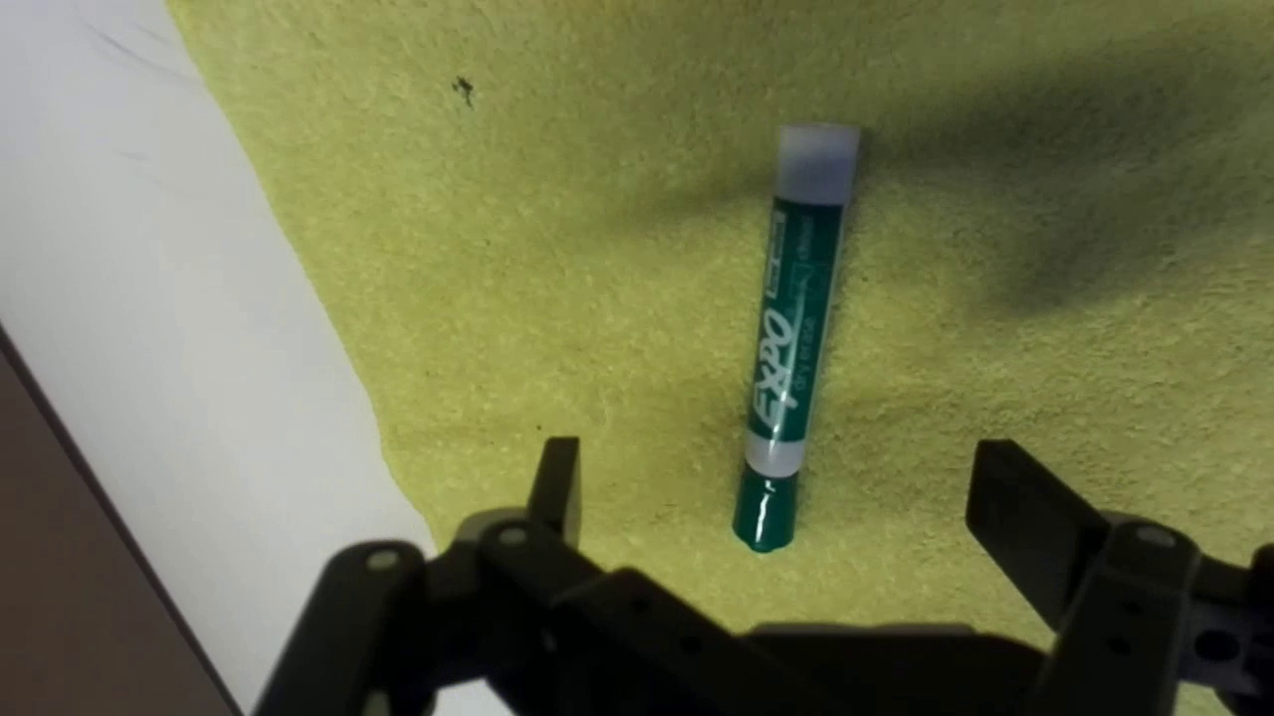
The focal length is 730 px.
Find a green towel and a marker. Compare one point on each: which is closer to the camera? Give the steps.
Green towel: at (511, 150), depth ~ 20.3 cm
Marker: at (816, 145), depth ~ 17.8 cm
Compare the depths: 17.8 < 20.3
Closer: marker
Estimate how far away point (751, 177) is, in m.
0.190
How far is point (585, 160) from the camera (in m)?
0.199
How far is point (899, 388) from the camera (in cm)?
20.3
